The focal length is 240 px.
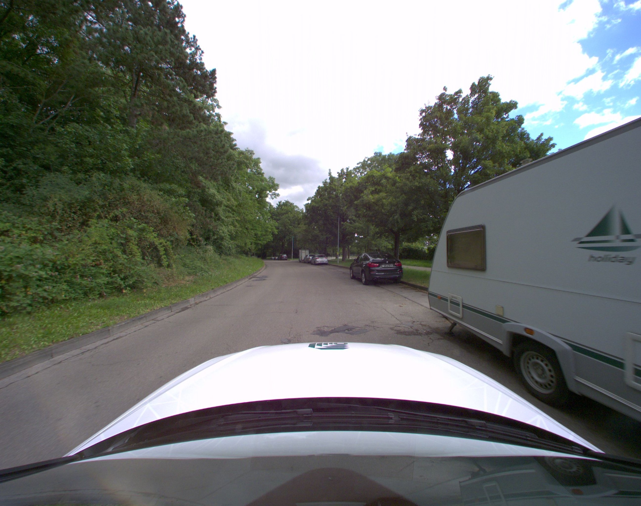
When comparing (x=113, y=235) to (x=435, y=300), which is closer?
(x=435, y=300)

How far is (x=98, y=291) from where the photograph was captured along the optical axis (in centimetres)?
610

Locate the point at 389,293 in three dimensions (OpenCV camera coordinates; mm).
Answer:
(2444, 1559, 9025)

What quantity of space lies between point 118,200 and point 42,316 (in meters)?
4.13

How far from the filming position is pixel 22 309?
4.47 meters

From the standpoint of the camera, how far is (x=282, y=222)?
203 feet

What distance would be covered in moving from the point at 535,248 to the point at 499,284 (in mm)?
659

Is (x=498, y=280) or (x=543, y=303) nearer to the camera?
(x=543, y=303)

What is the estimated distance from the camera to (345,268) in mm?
24973

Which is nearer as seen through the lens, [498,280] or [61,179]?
[498,280]

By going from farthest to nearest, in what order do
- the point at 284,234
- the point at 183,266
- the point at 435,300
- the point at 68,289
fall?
1. the point at 284,234
2. the point at 183,266
3. the point at 68,289
4. the point at 435,300

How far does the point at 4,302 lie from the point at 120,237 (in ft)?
10.5

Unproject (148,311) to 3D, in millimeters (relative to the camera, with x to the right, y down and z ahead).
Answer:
(-4323, 1436, 5857)

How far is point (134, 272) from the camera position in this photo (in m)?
7.04

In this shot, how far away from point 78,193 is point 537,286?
34.6 feet

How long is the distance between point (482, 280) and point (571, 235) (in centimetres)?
127

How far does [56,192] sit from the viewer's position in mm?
6908

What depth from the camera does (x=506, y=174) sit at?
281 centimetres

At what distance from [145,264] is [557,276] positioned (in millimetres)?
9626

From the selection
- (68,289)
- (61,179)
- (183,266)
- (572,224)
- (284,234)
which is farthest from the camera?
(284,234)

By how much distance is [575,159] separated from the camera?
2.06m

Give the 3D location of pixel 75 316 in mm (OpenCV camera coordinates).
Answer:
(-4860, 1258, 4675)

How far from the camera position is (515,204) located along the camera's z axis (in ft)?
8.89
